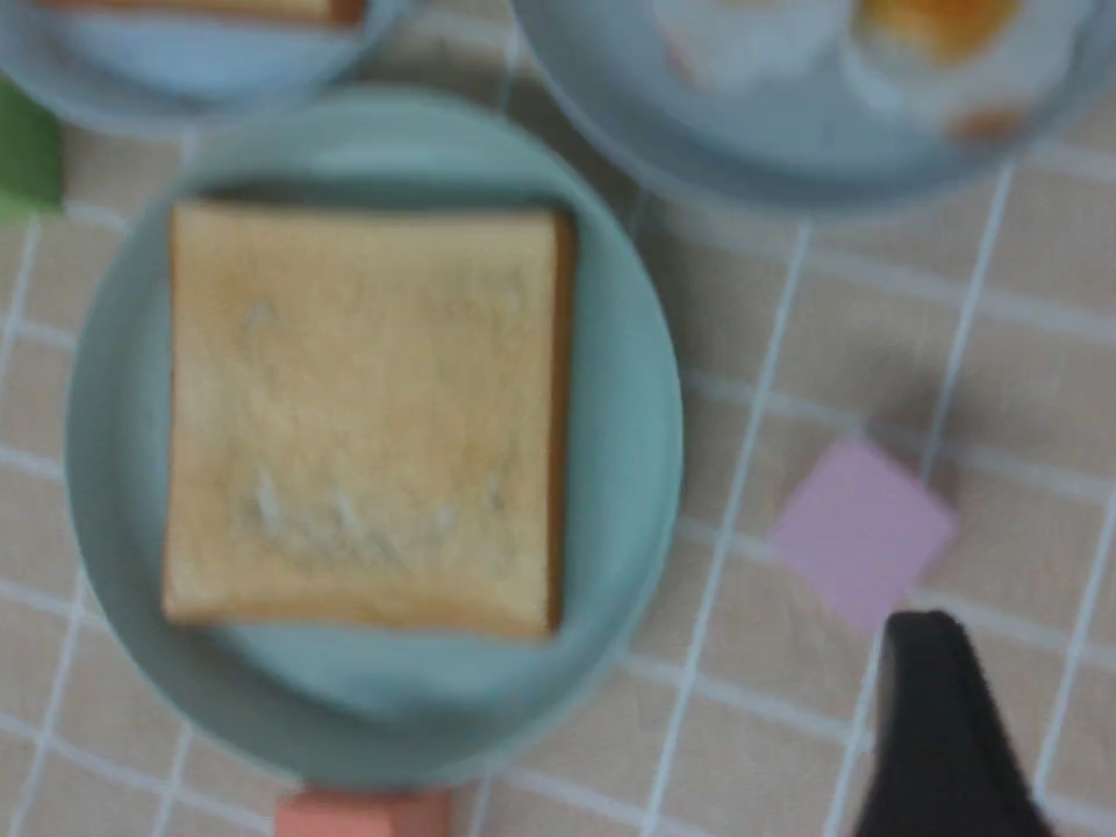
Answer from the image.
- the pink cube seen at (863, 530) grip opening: 35mm
